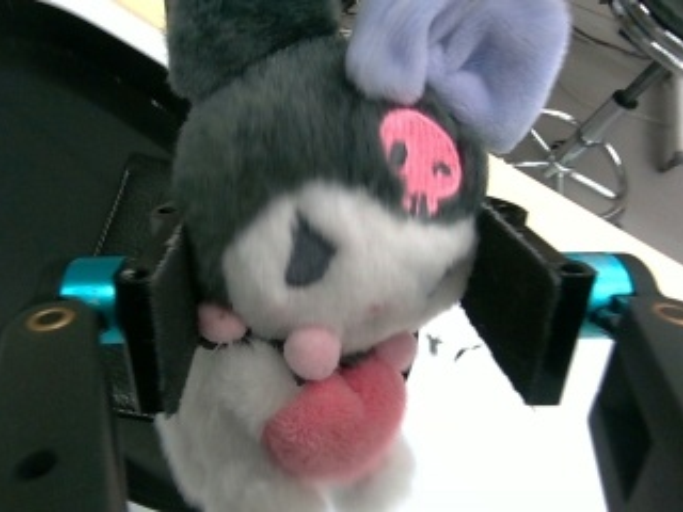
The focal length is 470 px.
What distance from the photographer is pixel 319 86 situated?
94 millimetres

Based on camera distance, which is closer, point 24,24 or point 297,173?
point 297,173

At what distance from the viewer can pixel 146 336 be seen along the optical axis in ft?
0.251

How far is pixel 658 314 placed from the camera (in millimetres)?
76

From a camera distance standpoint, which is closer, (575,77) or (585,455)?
(585,455)

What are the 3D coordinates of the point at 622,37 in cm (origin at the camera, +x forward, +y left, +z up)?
(164.1, -93.2, 73.3)

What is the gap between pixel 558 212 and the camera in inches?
11.75

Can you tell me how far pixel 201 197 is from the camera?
9.2 centimetres

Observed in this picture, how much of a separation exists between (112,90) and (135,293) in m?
0.197

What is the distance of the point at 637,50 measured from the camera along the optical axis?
1617 millimetres

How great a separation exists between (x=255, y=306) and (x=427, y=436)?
135 millimetres

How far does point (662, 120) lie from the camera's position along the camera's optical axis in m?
1.449

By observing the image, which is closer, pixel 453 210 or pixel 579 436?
pixel 453 210

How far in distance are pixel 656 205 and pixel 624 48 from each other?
66.8cm

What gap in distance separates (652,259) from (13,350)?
0.326 meters

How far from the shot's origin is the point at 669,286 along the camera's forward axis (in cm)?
28.4

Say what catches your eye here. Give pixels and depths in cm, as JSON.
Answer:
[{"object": "plush toy", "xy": [325, 257], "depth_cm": 8.8}]

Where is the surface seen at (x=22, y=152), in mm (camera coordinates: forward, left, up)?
(203, 150, 49)
